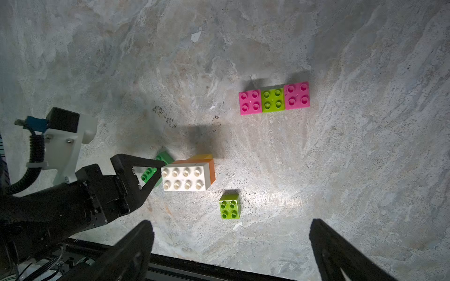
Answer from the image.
**Question:** how far r the fingers from the white brick seen at (186, 179)
Give it in inches. Answer in JSON.
**Answer:** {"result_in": 5.1}

